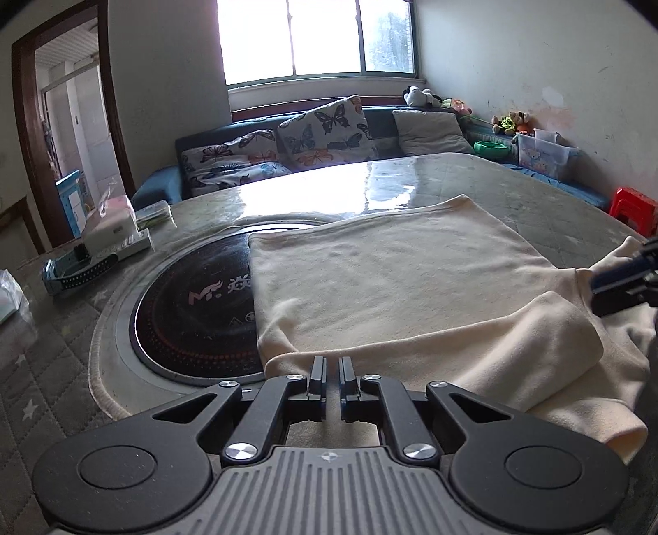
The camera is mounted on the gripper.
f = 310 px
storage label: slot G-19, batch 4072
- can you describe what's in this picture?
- a gripper is in front of a cream piece of fabric lying on a table with a round black cooktop built in, and there's a blue sofa with cushions under a window behind it.
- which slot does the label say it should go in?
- it should go in slot G-19.
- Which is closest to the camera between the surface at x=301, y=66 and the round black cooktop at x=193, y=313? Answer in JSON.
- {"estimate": "round black cooktop at x=193, y=313"}
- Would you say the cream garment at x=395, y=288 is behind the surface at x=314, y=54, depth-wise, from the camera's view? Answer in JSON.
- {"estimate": false}
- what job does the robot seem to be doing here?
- folding a cream garment
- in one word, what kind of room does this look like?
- lounge
